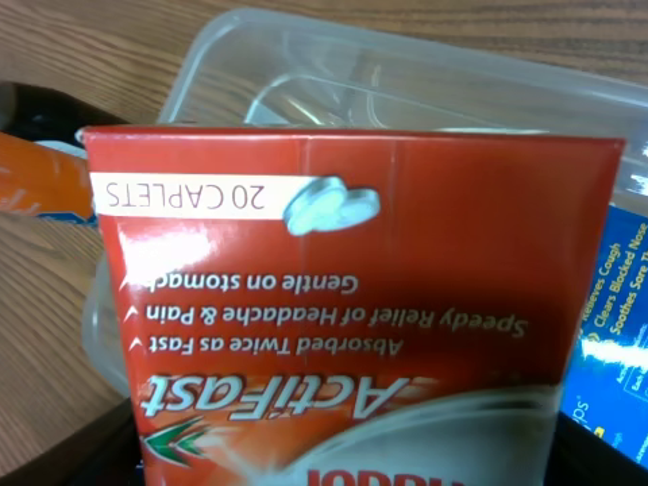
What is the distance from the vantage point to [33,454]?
305 mm

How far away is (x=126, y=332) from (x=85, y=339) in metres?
0.277

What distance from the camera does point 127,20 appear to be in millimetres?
325

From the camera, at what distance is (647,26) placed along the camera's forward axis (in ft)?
0.596

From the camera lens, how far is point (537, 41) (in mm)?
199

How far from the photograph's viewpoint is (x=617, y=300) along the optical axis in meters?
0.168

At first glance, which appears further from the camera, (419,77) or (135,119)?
(135,119)

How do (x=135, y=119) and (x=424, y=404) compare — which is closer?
(x=424, y=404)

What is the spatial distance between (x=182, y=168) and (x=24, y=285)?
1.155 feet

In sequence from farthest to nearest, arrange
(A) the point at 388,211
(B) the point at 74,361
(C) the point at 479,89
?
(B) the point at 74,361 → (C) the point at 479,89 → (A) the point at 388,211

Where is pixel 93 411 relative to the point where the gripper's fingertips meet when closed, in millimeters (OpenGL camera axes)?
(-151, -75, -191)

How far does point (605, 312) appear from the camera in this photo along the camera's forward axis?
0.554ft

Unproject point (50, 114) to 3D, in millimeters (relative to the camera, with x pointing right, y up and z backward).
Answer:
(-149, 70, -238)

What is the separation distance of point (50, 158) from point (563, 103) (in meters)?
0.211

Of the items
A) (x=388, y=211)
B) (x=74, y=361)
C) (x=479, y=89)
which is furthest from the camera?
(x=74, y=361)

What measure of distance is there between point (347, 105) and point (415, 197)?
7.64 inches

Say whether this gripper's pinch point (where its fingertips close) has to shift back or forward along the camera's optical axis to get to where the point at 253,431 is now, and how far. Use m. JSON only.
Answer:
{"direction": "back", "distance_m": 0.031}

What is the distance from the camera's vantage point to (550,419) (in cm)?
6.3

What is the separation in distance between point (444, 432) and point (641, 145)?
0.174m

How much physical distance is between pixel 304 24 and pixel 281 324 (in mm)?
240

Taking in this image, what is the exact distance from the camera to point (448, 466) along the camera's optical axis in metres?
0.065

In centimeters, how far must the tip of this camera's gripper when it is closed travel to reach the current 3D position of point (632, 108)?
17.9

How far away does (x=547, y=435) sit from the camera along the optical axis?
63 millimetres

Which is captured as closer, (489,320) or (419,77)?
(489,320)

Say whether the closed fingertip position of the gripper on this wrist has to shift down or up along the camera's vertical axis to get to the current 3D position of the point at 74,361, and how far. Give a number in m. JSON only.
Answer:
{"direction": "down", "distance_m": 0.046}

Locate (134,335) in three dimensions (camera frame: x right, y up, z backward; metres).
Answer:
(-0.026, -0.013, -0.061)

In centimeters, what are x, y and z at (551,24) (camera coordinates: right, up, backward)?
(10.5, 10.0, -19.8)
